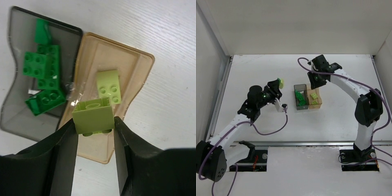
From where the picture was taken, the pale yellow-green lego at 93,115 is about 0.13m away.
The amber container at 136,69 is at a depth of 0.24m.
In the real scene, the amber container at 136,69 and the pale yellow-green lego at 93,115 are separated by 0.14m, point to point.
